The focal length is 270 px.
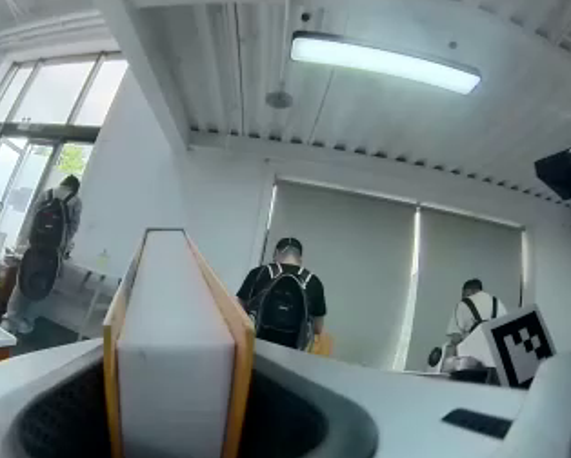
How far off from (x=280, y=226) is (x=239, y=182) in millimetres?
667

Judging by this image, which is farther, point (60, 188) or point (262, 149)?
point (262, 149)

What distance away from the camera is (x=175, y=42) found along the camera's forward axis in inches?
70.93

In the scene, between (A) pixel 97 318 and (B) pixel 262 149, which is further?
(B) pixel 262 149

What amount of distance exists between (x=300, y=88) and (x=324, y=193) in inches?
50.56

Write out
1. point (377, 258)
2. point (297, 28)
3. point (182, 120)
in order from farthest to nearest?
point (377, 258), point (182, 120), point (297, 28)

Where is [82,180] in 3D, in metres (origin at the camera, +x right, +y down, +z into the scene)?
(-2.470, -0.594, 2.745)

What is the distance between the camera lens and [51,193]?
69.01 inches

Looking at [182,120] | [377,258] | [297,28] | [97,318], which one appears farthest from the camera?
[377,258]

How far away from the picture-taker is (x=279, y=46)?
1.88 meters

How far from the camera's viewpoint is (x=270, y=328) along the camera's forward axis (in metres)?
1.27

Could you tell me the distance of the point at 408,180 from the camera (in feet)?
11.13

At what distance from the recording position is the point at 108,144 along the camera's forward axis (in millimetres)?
2910

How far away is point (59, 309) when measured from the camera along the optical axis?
2.15 metres

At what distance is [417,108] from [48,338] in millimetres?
3916

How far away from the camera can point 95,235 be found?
2628 mm

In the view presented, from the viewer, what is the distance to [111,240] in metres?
2.66

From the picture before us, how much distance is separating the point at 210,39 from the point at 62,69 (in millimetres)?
4026

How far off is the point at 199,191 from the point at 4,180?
347.9 centimetres

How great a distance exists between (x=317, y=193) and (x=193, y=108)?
167.4cm

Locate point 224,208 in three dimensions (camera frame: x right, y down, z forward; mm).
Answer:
(-645, -226, 2970)

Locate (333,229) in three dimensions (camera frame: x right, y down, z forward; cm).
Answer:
(53.1, 1.2, 323.1)
